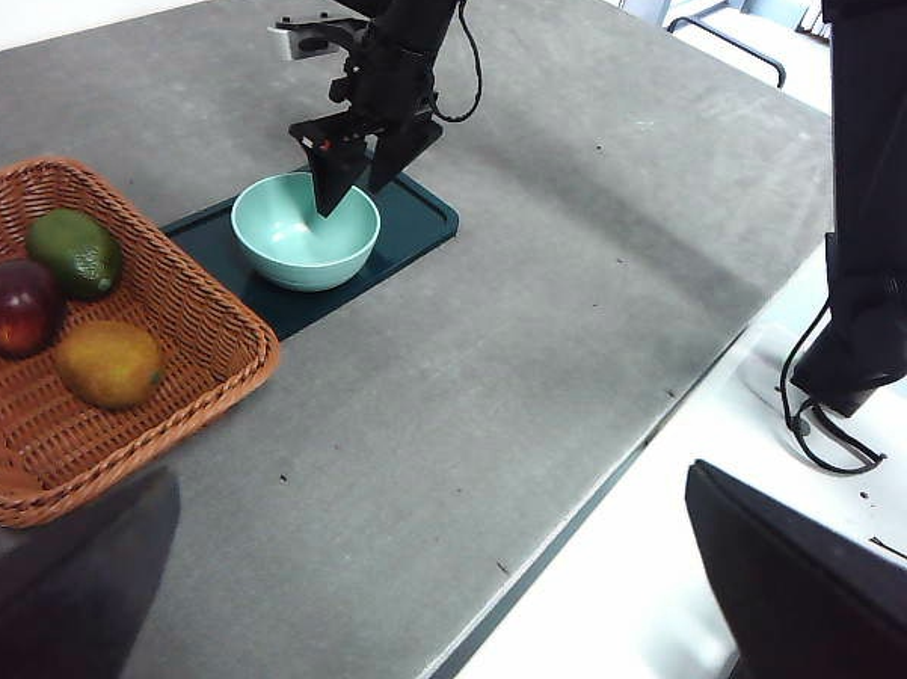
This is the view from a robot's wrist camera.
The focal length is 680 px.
- For alignment with the dark red-purple fruit, what lateral step should the arm take?
- The left/right gap between the gripper fingers and the dark red-purple fruit measures 28.1 centimetres left.
- What's the approach-axis offset to the dark red-purple fruit from the fingertips?
- Measured along the approach axis, the fingertips are short of the dark red-purple fruit by 32.7 centimetres.
- Estimate the distance between the fingertips and the orange-brown fruit.
- The Euclidean distance from the gripper fingertips to the orange-brown fruit is 38.5 centimetres.
